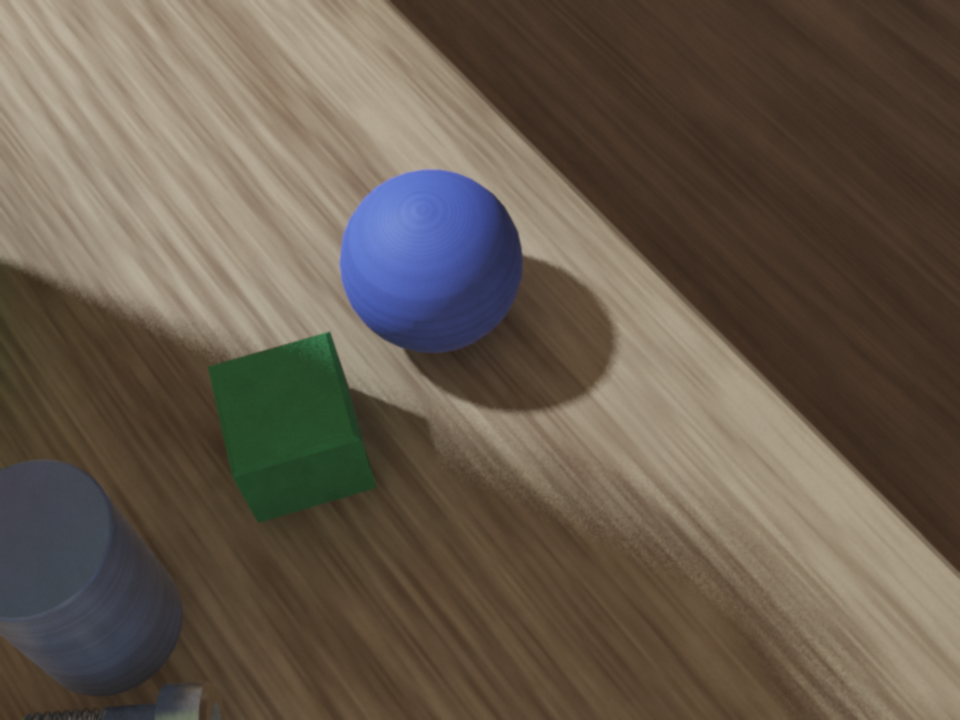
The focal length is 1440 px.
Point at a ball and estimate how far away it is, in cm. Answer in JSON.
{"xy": [431, 261], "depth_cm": 29.3}
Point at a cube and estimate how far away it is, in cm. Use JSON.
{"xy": [291, 427], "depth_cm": 28.9}
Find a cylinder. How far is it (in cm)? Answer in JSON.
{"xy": [80, 582], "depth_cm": 25.2}
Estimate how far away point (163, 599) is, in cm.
28.6
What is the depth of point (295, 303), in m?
0.334
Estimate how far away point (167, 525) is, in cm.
31.0
